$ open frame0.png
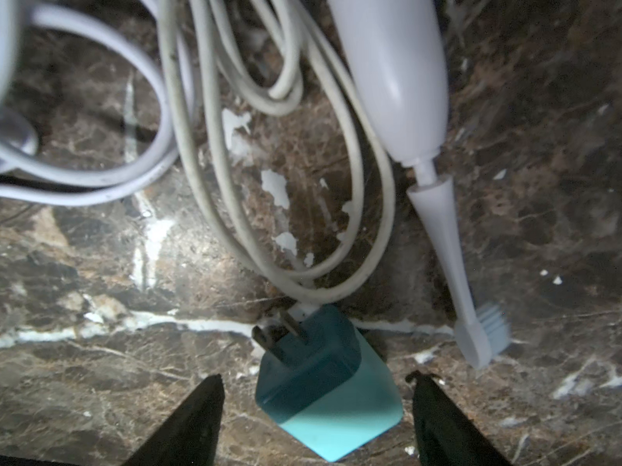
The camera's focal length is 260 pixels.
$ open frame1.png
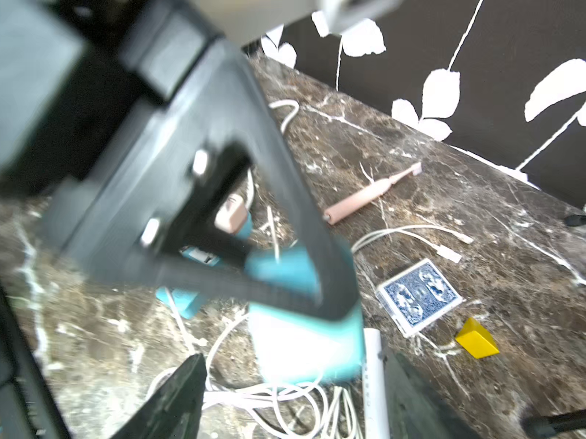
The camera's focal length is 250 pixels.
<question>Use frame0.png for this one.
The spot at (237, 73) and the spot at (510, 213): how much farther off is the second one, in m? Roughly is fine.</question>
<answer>0.03m</answer>
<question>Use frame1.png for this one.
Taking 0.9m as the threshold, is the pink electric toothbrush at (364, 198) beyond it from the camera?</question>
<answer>no</answer>
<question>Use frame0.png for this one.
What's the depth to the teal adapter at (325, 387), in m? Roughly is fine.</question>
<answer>0.09m</answer>
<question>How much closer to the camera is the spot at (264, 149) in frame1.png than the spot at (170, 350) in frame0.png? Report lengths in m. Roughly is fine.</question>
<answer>0.06m</answer>
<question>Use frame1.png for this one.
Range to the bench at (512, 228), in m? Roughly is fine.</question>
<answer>0.41m</answer>
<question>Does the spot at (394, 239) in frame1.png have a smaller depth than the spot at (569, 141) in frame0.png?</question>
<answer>no</answer>
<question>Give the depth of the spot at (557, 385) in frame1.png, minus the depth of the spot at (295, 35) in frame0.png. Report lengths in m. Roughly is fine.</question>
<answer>0.22m</answer>
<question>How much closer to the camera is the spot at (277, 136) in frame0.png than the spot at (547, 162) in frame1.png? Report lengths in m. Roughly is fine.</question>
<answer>0.36m</answer>
